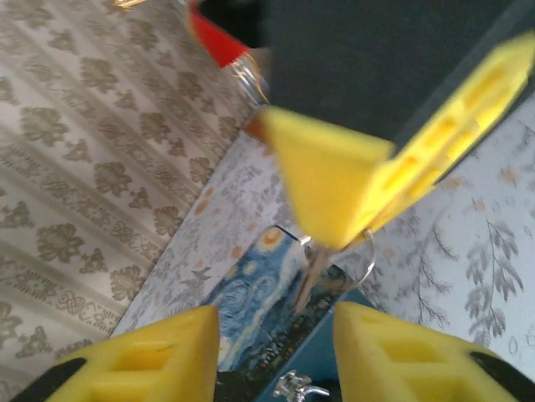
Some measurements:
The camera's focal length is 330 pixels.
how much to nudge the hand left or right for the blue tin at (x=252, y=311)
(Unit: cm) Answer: 1.8 to the left
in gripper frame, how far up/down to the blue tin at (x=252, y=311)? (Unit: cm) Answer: 13.0 down
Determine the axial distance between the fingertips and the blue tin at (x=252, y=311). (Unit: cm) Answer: 13.6
